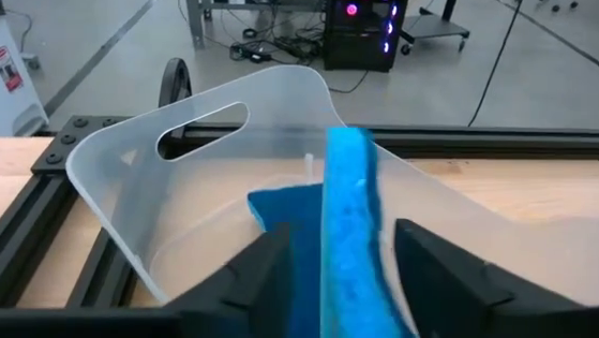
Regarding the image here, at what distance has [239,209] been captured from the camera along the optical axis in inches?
9.16

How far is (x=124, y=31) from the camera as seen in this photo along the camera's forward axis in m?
2.506

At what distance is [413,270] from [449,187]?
0.192 meters

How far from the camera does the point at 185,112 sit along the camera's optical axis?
0.597ft

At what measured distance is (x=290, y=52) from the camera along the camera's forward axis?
2.325 meters

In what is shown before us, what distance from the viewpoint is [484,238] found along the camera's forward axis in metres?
0.226

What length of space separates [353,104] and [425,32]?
0.918 meters

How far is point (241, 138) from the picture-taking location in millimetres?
233

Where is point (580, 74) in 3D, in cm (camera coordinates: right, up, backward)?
(206.8, 69.5, -247.1)

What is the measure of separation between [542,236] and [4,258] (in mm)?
320

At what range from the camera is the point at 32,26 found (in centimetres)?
249.2

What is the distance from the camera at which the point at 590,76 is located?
2448 mm

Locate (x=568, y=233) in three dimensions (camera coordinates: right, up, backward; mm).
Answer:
(188, -45, -234)

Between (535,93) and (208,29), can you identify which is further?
(208,29)

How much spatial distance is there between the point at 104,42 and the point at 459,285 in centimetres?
280.6

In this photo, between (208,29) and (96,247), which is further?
(208,29)

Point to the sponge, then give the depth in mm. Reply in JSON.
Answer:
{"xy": [352, 236], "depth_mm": 101}

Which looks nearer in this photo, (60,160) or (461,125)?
(60,160)
